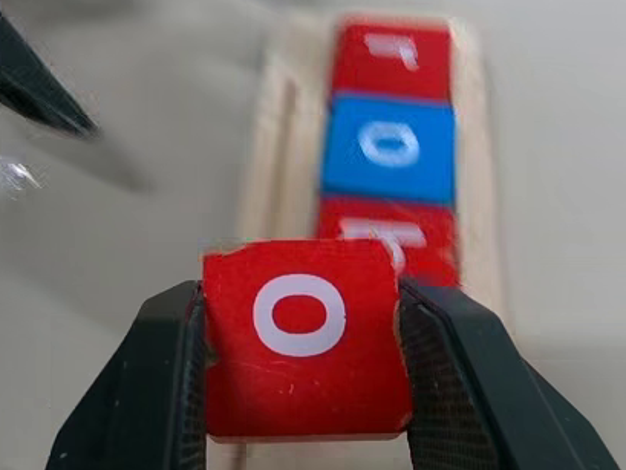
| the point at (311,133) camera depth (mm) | 164 |
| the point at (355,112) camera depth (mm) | 159 |
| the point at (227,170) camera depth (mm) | 160 |
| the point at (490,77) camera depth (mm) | 181 |
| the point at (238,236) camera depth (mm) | 148 |
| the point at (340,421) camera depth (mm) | 86 |
